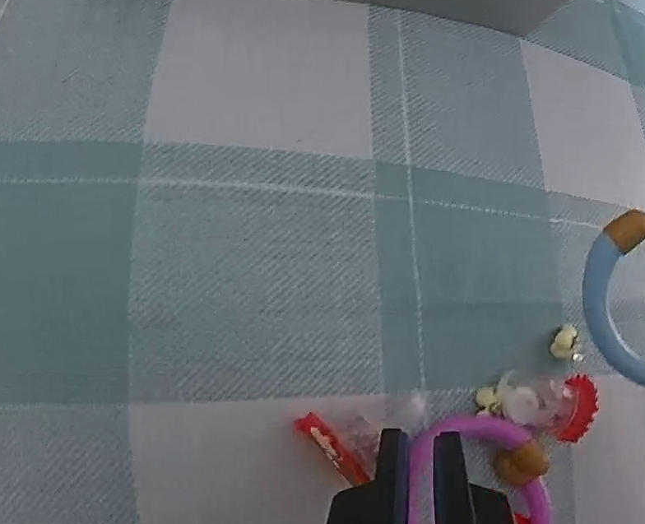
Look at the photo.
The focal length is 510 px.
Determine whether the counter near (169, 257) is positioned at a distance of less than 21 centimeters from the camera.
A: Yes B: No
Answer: A
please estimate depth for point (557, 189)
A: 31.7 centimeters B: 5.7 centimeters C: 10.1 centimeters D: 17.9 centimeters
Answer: D
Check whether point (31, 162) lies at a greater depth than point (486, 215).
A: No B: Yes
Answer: A
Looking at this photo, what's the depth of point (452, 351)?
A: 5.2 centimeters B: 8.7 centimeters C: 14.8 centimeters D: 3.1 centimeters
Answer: C
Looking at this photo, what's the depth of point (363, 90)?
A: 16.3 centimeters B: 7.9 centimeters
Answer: A
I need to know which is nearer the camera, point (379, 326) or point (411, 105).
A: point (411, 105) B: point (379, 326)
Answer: B
